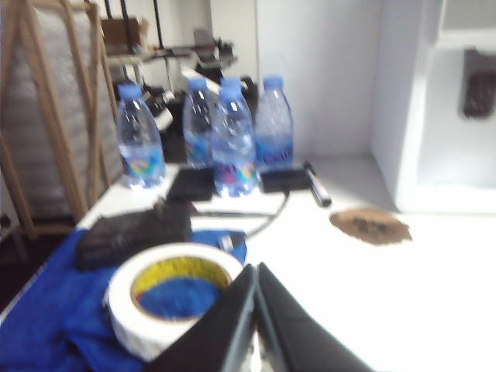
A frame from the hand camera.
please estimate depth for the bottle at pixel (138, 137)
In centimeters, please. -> 56.1 cm.
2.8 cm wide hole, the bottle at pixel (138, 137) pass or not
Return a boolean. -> False
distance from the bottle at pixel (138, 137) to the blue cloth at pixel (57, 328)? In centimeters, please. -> 33.2 cm.
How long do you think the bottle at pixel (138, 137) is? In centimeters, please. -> 16.6 cm.
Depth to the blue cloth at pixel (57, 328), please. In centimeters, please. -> 29.5 cm.
